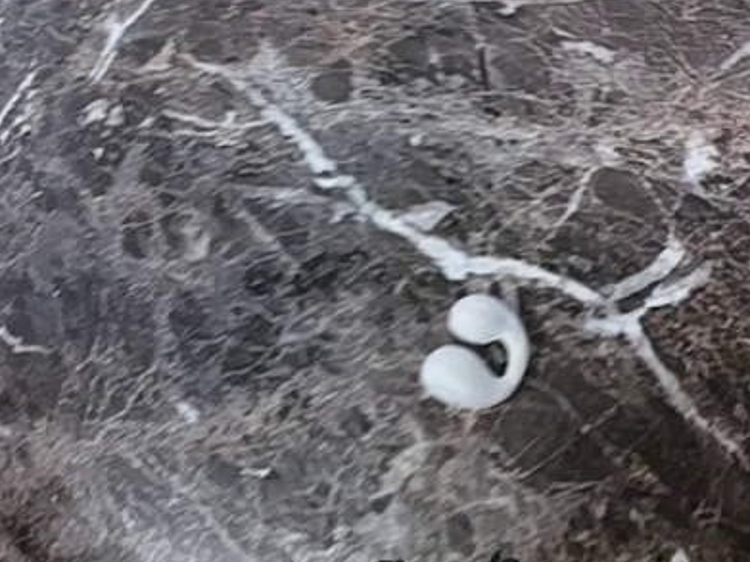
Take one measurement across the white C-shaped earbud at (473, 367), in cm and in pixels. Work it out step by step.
True size ≈ 2.7 cm
Opposite edges: (454, 406), (506, 306)
Apparent size = √((506 - 454)² + (406 - 306)²) = 113 px
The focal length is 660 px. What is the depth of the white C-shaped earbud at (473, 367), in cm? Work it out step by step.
Distance from the camera = focal length · true size / apparent size = 660 · 2.7 / 113 = 15.8 cm
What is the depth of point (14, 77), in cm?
27.0
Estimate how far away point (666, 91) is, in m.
0.172
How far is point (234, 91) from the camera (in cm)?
21.7
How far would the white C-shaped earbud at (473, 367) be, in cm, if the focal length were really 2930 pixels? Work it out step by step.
Distance from the camera = focal length · true size / apparent size = 2930 · 2.7 / 113 = 70.0 cm
